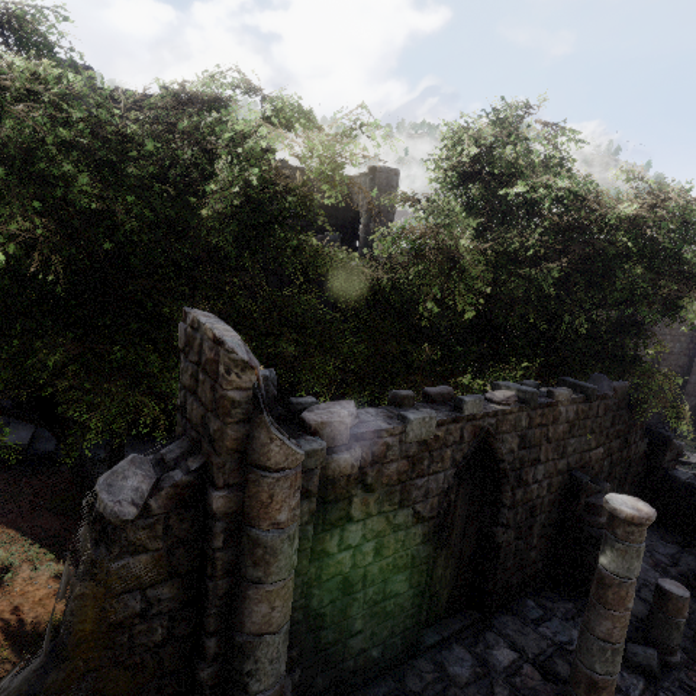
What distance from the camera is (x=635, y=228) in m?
9.80

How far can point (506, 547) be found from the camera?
9.43m

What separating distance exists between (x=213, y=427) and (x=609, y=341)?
1189cm

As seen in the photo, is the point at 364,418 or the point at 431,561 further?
the point at 431,561

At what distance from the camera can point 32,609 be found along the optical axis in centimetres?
956

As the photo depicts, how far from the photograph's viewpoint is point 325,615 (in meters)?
6.67

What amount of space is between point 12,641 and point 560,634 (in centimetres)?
1060

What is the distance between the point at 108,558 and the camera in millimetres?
4462

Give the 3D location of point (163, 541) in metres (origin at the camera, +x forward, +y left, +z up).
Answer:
(4.80, 1.90, -2.00)

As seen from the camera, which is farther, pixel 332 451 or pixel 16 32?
pixel 16 32

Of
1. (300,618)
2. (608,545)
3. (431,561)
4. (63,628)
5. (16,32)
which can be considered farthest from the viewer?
(16,32)

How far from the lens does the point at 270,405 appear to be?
6.04 meters

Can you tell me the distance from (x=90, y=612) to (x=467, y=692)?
637 centimetres

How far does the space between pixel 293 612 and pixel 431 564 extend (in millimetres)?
3097

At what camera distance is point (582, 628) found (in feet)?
22.2

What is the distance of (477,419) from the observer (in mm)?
7881

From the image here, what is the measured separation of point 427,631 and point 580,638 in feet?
9.84

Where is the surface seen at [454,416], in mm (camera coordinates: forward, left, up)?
(7443, -1719, -1116)

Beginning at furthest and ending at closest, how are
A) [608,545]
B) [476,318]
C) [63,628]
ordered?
1. [476,318]
2. [608,545]
3. [63,628]

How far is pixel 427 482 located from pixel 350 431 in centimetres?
199

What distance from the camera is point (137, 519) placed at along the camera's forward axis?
456cm

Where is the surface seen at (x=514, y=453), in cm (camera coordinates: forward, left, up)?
(887, -319, -203)

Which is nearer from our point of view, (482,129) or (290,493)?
(290,493)
